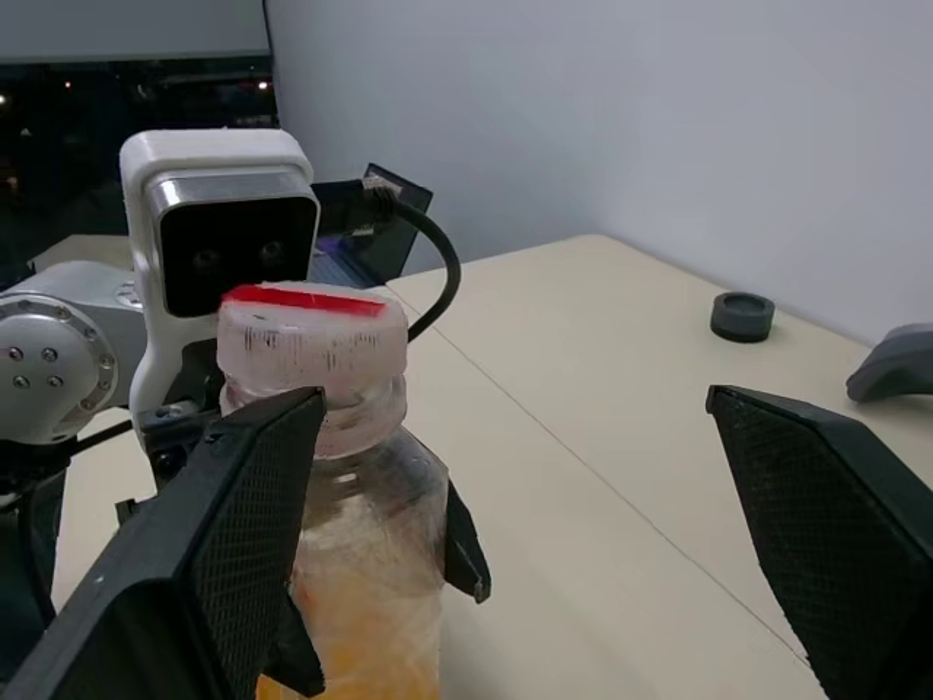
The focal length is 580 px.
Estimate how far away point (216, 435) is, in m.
0.075
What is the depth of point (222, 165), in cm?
14.3
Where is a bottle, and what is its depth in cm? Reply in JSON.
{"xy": [368, 576], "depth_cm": 12.9}
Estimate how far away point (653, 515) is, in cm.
41.0
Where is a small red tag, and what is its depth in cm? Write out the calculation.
Location: (248, 292)
Edge pixels: (230, 292), (382, 308)
Size in pixels = √((382 − 230)² + (308 − 292)²) = 153 px
Real size ≈ 3.4 cm
Depth = focal length × real size ÷ size in pixels = 580 × 3.4 ÷ 153 = 12.9 cm
